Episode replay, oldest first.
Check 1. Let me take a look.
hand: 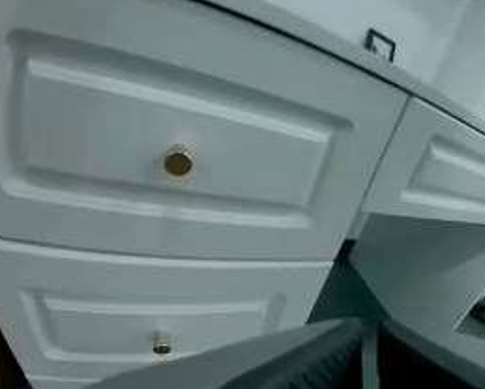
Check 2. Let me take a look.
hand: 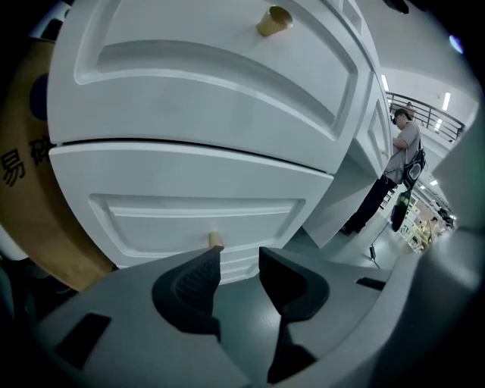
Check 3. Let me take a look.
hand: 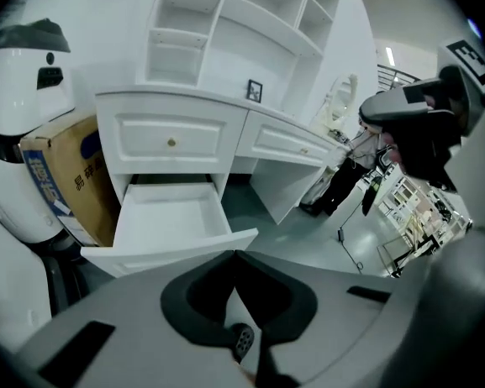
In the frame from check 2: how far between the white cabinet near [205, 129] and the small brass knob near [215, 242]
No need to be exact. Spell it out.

Five inches

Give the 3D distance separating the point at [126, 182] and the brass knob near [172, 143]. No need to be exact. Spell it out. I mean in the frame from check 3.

Twelve inches

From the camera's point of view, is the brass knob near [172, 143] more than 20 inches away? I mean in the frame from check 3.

Nope

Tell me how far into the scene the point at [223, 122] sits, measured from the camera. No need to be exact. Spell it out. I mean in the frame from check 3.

Twelve inches

